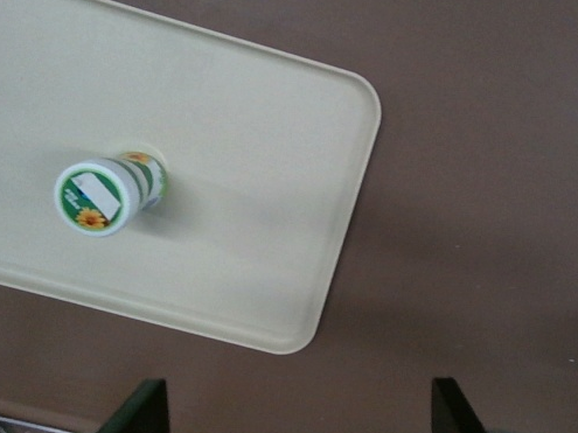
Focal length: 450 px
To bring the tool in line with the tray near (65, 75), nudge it left.
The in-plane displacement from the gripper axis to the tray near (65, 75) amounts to 0.213 m left and 0.151 m up.
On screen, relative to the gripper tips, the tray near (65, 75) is higher.
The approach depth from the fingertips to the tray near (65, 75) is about 0.239 m.
